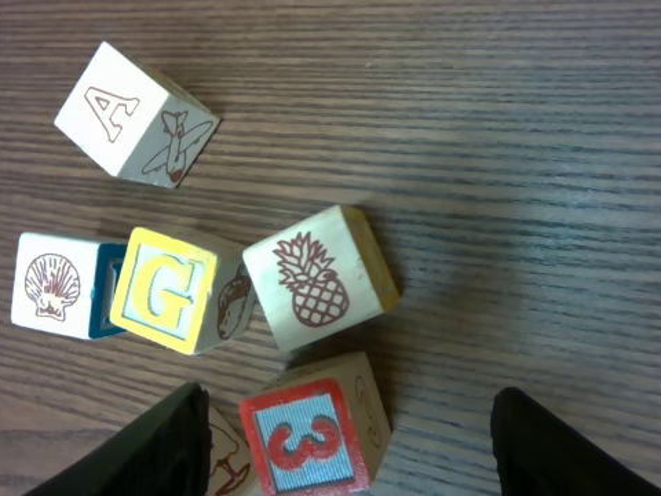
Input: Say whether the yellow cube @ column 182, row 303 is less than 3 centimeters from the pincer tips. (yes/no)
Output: no
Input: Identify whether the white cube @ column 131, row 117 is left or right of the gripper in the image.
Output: left
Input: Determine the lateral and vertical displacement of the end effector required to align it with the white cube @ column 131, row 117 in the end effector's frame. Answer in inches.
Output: left 2.7 inches and up 2.0 inches
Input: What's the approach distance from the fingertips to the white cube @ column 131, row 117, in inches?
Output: approximately 2.5 inches
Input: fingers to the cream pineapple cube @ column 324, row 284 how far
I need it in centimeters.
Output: approximately 3.4 centimeters
